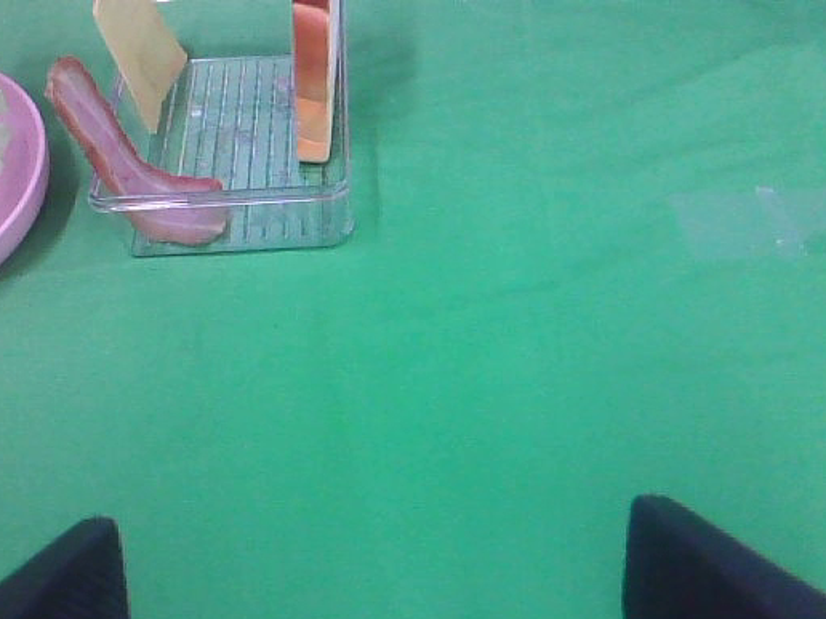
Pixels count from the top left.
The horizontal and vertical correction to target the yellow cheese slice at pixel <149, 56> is twelve centimetres left and seven centimetres up.
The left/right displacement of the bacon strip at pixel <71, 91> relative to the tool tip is thirteen centimetres left.
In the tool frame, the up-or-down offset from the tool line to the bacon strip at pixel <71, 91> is five centimetres up.
